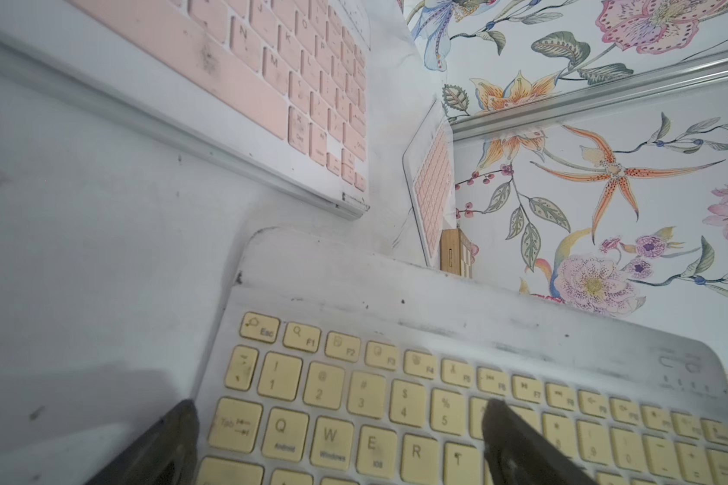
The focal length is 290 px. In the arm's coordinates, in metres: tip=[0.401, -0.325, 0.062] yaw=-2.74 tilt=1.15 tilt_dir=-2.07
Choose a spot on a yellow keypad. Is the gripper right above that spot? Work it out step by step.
Yellow keypad: pixel (260, 327)
Where the gripper would land: (317, 411)
Gap right in the image ≈ -0.008 m
Gap up in the image ≈ 0.027 m
Image right, in the arm's axes = (cos(yaw), sin(yaw)) = (cos(-2.74), sin(-2.74)) = (-0.920, -0.391)
Image up, in the arm's axes = (-sin(yaw), cos(yaw)) = (0.391, -0.920)
Move = gap right * image right + gap up * image up = -0.008 * (-0.920, -0.391) + 0.027 * (0.391, -0.920) = (0.018, -0.022) m
Goal = tip + move = (0.401, -0.325) + (0.018, -0.022) = (0.419, -0.347) m
Length of the move = sqrt(0.018^2 + (-0.022)^2) = 0.028 m
Lined up (within 0.02 m)? 0.028 >= 0.02, so no
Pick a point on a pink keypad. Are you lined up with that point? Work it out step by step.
Pink keypad: pixel (246, 44)
Where the gripper would land: (317, 411)
Gap right in the image ≈ -0.016 m
Gap up in the image ≈ 0.131 m
Image right, in the arm's axes = (cos(yaw), sin(yaw)) = (cos(-2.74), sin(-2.74)) = (-0.920, -0.391)
Image up, in the arm's axes = (-sin(yaw), cos(yaw)) = (0.391, -0.920)
Move = gap right * image right + gap up * image up = -0.016 * (-0.920, -0.391) + 0.131 * (0.391, -0.920) = (0.066, -0.114) m
Goal = tip + move = (0.401, -0.325) + (0.066, -0.114) = (0.467, -0.439) m
Length of the move = sqrt(0.066^2 + (-0.114)^2) = 0.132 m
Lined up (within 0.02 m)? 0.132 >= 0.02, so no
